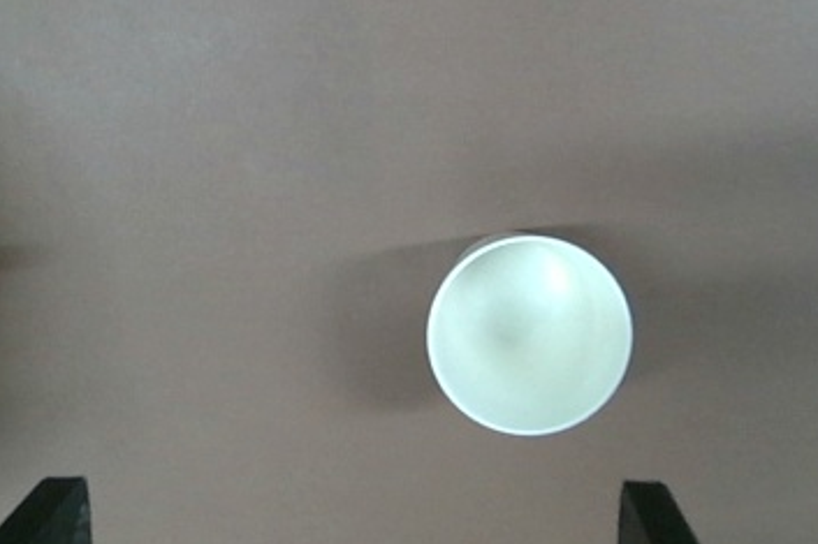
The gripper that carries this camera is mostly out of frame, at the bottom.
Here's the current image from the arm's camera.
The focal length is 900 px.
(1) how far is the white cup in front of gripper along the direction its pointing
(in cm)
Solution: 25 centimeters
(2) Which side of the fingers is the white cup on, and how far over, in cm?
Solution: 7 centimeters right
